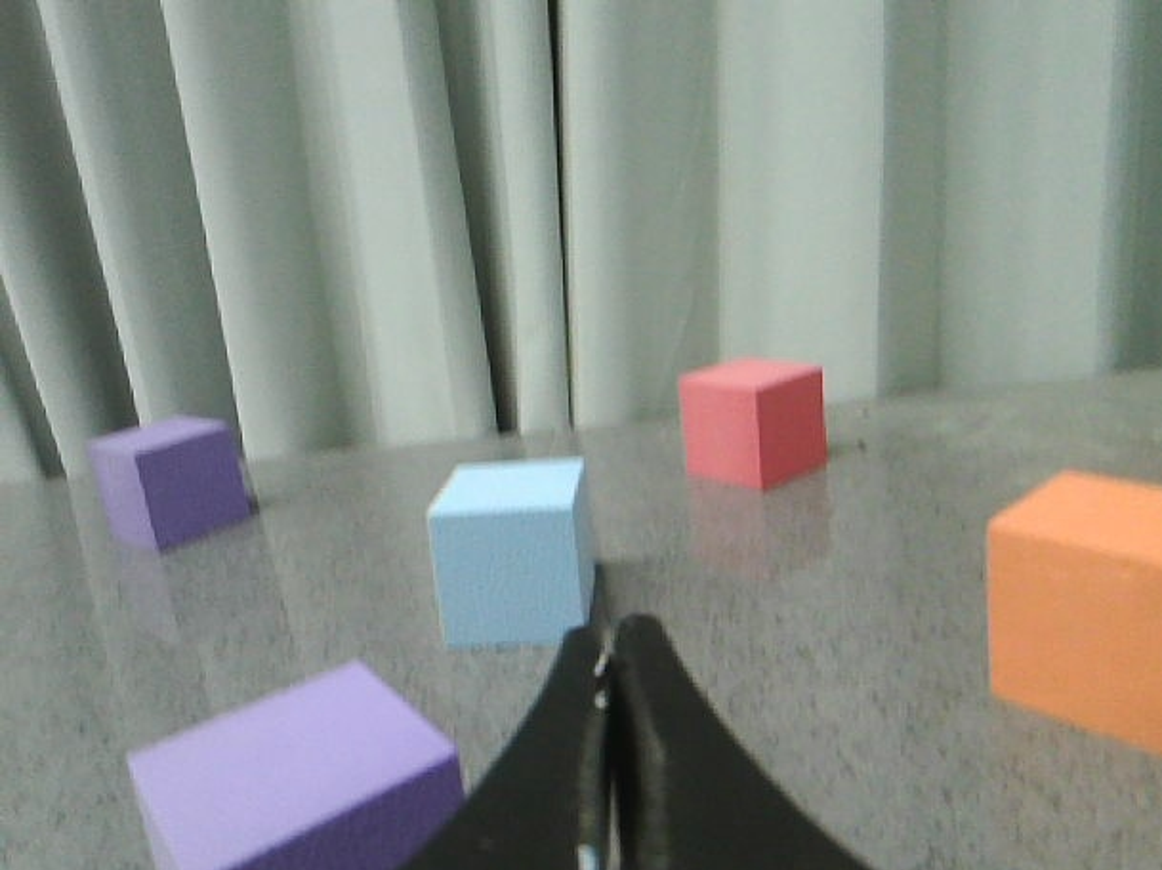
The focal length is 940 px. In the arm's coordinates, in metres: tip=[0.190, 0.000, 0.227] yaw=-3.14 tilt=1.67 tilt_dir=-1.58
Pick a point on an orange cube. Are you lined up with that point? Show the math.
Orange cube: pixel (1103, 563)
Going straight down, the gripper lands: below the picture
Offset right in the picture ≈ 0.134 m
Offset up in the picture ≈ 0.159 m
Picture right, in the arm's axes = (cos(yaw), sin(yaw)) = (cos(-3.14), sin(-3.14)) = (-1.000, -0.002)
Picture up, in the arm's axes = (-sin(yaw), cos(yaw)) = (0.002, -1.000)
Move = offset right × picture right + offset up × picture up = 0.134 × (-1.000, -0.002) + 0.159 × (0.002, -1.000) = (-0.134, -0.159) m
Target = tip + move = (0.190, 0.000) + (-0.134, -0.159) = (0.056, -0.159) m
Distance to move = √((-0.134)² + (-0.159)²) = 0.208 m
Lined up (within 0.02 m)? 0.208 ≥ 0.02, so no
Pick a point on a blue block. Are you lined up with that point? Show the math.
Blue block: pixel (510, 535)
Going straight down, the gripper lands: below the picture
Offset right in the picture ≈ -0.055 m
Offset up in the picture ≈ 0.252 m
Picture right, in the arm's axes = (cos(yaw), sin(yaw)) = (cos(-3.14), sin(-3.14)) = (-1.000, -0.002)
Picture up, in the arm's axes = (-sin(yaw), cos(yaw)) = (0.002, -1.000)
Move = offset right × picture right + offset up × picture up = -0.055 × (-1.000, -0.002) + 0.252 × (0.002, -1.000) = (0.056, -0.252) m
Target = tip + move = (0.190, 0.000) + (0.056, -0.252) = (0.246, -0.252) m
Distance to move = √(0.056² + (-0.252)²) = 0.258 m
Lined up (within 0.02 m)? 0.258 ≥ 0.02, so no
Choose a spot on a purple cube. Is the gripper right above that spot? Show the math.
Purple cube: pixel (281, 806)
Going straight down, the gripper lands: below the picture
Offset right in the picture ≈ -0.083 m
Offset up in the picture ≈ 0.073 m
Picture right, in the arm's axes = (cos(yaw), sin(yaw)) = (cos(-3.14), sin(-3.14)) = (-1.000, -0.002)
Picture up, in the arm's axes = (-sin(yaw), cos(yaw)) = (0.002, -1.000)
Move = offset right × picture right + offset up × picture up = -0.083 × (-1.000, -0.002) + 0.073 × (0.002, -1.000) = (0.083, -0.073) m
Target = tip + move = (0.190, 0.000) + (0.083, -0.073) = (0.273, -0.073) m
Distance to move = √(0.083² + (-0.073)²) = 0.111 m
Lined up (within 0.02 m)? 0.111 ≥ 0.02, so no
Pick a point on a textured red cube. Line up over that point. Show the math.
Textured red cube: pixel (752, 411)
Going straight down, the gripper lands: below the picture
Offset right in the picture ≈ 0.065 m
Offset up in the picture ≈ 0.409 m
Picture right, in the arm's axes = (cos(yaw), sin(yaw)) = (cos(-3.14), sin(-3.14)) = (-1.000, -0.002)
Picture up, in the arm's axes = (-sin(yaw), cos(yaw)) = (0.002, -1.000)
Move = offset right × picture right + offset up × picture up = 0.065 × (-1.000, -0.002) + 0.409 × (0.002, -1.000) = (-0.064, -0.409) m
Target = tip + move = (0.190, 0.000) + (-0.064, -0.409) = (0.126, -0.409) m
Distance to move = √((-0.064)² + (-0.409)²) = 0.414 m
Lined up to begin with (within 0.02 m)? 0.414 ≥ 0.02, so no
